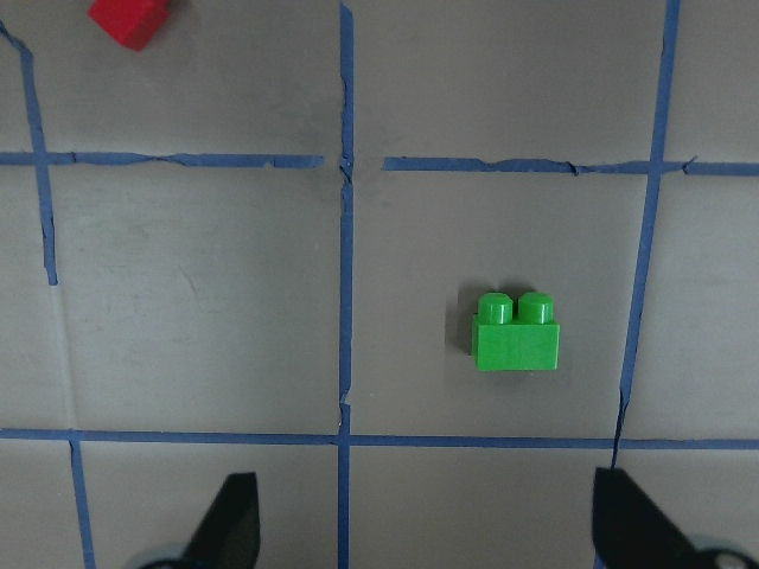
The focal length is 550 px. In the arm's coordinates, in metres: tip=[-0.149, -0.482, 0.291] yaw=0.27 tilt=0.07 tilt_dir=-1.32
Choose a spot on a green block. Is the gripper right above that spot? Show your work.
Green block: pixel (506, 340)
Spot straight below the gripper: (397, 288)
Gap right in the image ≈ 0.083 m
Gap up in the image ≈ -0.037 m
Image right, in the arm's axes = (cos(yaw), sin(yaw)) = (cos(0.27), sin(0.27)) = (0.964, 0.267)
Image up, in the arm's axes = (-sin(yaw), cos(yaw)) = (-0.267, 0.964)
Move = gap right · image right + gap up · image up = 0.083 · (0.964, 0.267) + (-0.037) · (-0.267, 0.964) = (0.090, -0.014) m
Target = tip + move = (-0.149, -0.482) + (0.090, -0.014) = (-0.059, -0.496) m
Distance to move = √(0.090² + (-0.014)²) = 0.091 m
Lined up (within 0.02 m)? 0.091 ≥ 0.02, so no
